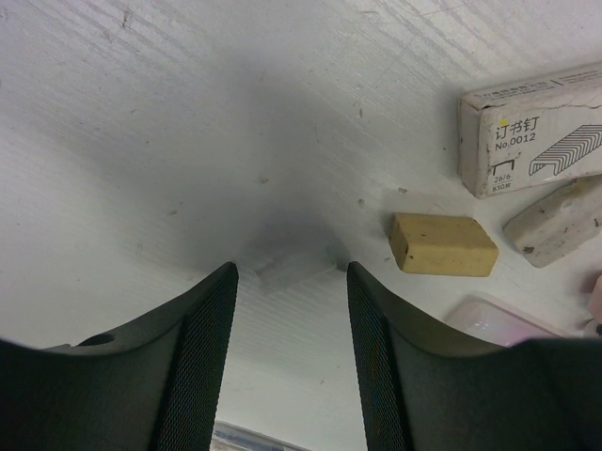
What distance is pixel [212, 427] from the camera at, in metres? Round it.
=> I'd say 0.11 metres.
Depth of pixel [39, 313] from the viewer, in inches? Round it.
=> Close to 6 inches.
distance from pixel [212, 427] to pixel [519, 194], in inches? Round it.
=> Approximately 5 inches.
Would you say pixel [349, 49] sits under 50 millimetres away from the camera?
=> No
